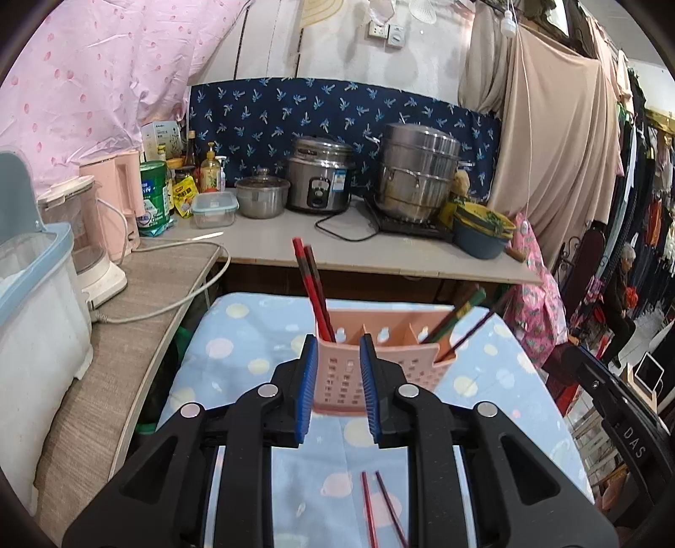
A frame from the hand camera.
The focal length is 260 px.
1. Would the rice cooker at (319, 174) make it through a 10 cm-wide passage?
no
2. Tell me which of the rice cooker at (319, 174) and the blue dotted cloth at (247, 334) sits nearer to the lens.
blue dotted cloth
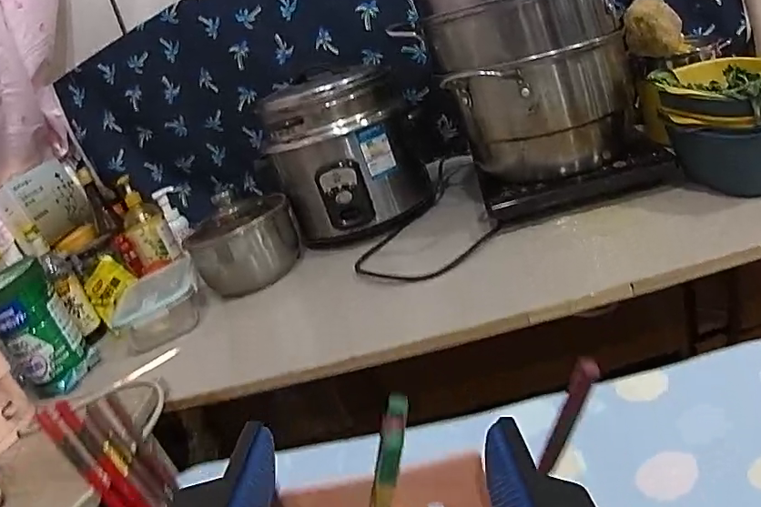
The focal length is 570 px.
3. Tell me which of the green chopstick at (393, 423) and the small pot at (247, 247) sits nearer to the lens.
green chopstick
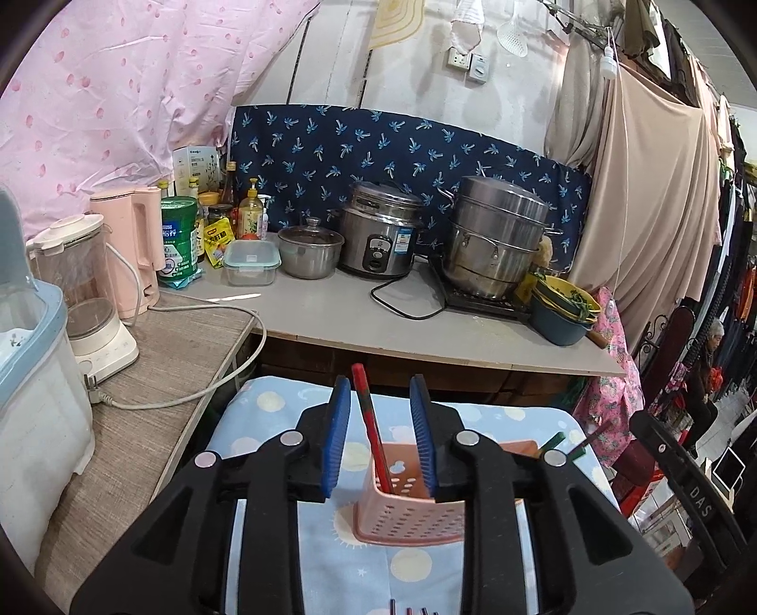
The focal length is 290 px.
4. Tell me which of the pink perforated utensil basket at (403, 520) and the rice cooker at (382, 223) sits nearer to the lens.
pink perforated utensil basket
